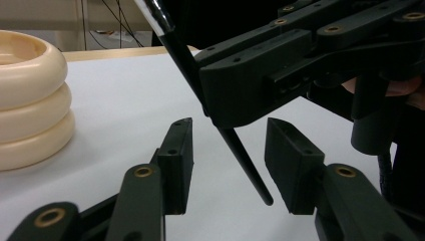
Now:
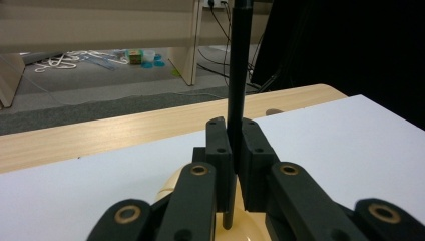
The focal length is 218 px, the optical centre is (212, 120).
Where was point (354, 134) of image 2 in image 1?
hidden
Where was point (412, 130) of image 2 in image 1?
hidden
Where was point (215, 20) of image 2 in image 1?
[102, 3]
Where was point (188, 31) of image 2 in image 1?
[74, 13]
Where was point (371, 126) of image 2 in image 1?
hidden
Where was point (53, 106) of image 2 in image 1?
out of view
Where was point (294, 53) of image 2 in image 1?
[183, 35]
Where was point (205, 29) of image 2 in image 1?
[94, 12]
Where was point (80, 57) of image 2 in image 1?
out of view
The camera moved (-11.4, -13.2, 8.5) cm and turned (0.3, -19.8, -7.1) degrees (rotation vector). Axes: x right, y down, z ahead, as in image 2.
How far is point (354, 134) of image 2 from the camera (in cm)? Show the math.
In image 1: hidden, so can't triangulate
Depth by eye ≈ 39.5 cm
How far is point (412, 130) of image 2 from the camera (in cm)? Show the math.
In image 1: hidden, so can't triangulate
Depth by eye ≈ 42.6 cm
